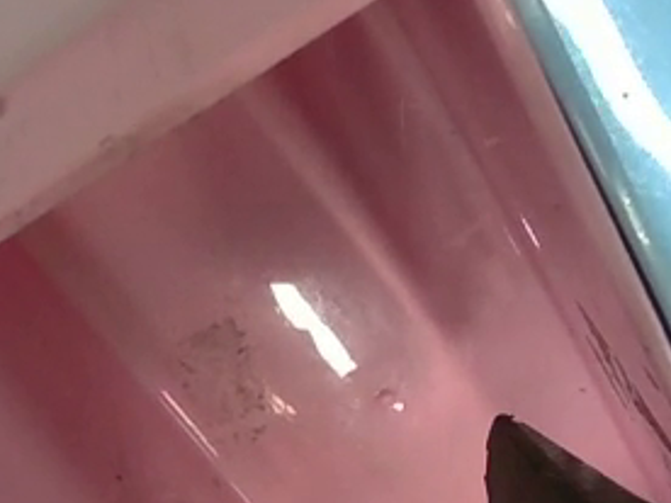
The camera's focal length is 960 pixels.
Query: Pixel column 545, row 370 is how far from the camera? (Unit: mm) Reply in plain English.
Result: About 175 millimetres from the camera.
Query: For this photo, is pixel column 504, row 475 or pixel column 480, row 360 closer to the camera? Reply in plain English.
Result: The nearer one is pixel column 504, row 475.
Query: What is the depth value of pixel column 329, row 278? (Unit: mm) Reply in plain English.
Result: About 161 millimetres from the camera.
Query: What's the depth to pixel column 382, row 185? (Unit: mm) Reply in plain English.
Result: Its depth is about 155 millimetres.
